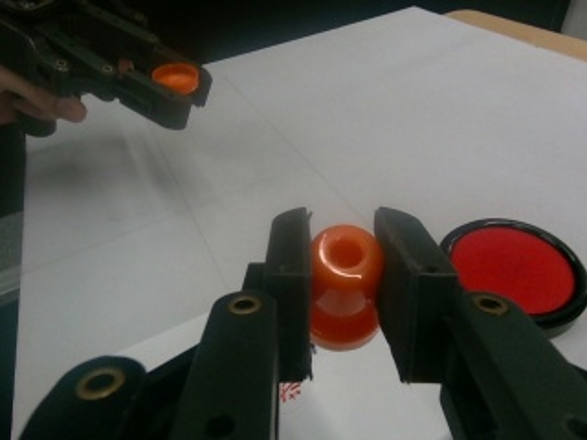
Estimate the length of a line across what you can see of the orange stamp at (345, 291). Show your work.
True size ~ 3.0 cm
Endpoints: (344, 349), (348, 225)
Apparent size = sqrt((348 - 344)**2 + (349 - 225)**2) = 124 px
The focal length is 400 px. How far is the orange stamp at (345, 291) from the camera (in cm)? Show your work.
Distance from the camera = focal length * true size / apparent size = 400 * 3.0 / 124 = 9.7 cm
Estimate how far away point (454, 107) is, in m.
0.338
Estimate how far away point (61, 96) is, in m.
0.214
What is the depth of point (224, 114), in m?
0.369
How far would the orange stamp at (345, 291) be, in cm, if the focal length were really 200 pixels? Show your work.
Distance from the camera = focal length * true size / apparent size = 200 * 3.0 / 124 = 4.8 cm
